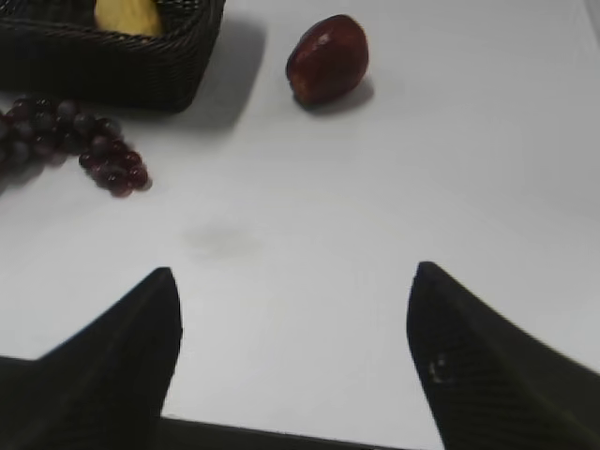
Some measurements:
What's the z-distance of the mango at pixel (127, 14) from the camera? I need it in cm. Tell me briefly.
Roughly 44.1 cm.
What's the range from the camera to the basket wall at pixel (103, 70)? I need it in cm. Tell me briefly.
Somewhere near 40.7 cm.
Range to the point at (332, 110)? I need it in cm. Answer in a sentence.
The point at (332, 110) sits about 46.6 cm away.
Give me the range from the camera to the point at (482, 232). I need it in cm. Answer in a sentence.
The camera is 38.9 cm from the point at (482, 232).
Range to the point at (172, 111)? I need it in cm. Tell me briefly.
Roughly 45.6 cm.
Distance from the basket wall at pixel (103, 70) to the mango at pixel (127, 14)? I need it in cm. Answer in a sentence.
It's about 7.3 cm.
